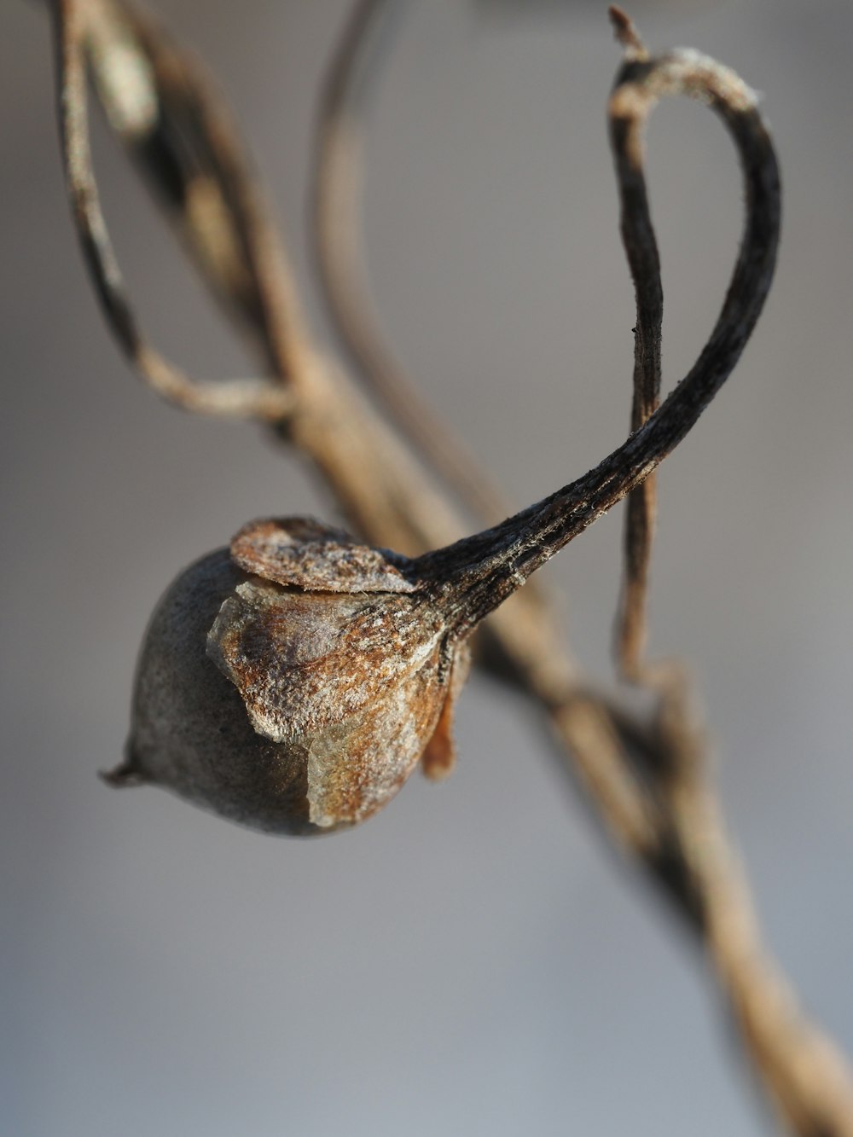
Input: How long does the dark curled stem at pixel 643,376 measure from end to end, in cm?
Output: Estimated 1.8 cm.
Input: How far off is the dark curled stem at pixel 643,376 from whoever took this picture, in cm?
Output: Roughly 4.5 cm from the viewpoint.
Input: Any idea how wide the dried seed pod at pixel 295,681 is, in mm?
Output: Somewhere near 8 mm.
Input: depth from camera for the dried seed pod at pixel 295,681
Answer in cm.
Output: Approximately 4.6 cm.
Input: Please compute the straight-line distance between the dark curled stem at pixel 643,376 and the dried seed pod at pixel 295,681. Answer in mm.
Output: About 12 mm apart.
